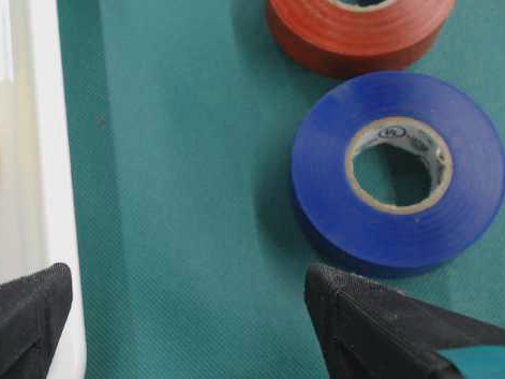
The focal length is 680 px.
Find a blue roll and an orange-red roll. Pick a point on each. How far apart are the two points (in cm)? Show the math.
Blue roll: at (411, 112), depth ~ 24.6 cm
Orange-red roll: at (341, 40), depth ~ 25.5 cm
Gap in the image plane ~ 3.7 cm
Depth gap = 25.5 - 24.6 = 0.9 cm
Straight-line distance = sqrt(gap in the image plane**2 + depth gap**2) = sqrt(3.7**2 + 0.9**2) = 3.8 cm
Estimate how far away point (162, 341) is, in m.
0.249
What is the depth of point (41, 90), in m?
0.235
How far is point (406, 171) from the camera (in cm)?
25.9
